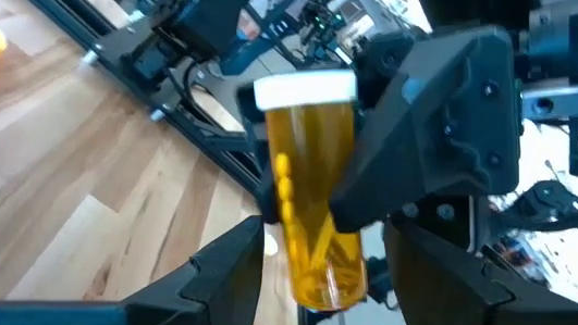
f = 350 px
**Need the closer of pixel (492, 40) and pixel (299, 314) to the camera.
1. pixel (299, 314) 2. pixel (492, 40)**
2.

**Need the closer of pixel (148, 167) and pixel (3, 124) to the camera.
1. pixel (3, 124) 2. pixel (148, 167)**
1.

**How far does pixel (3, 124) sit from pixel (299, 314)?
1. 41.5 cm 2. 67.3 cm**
1.

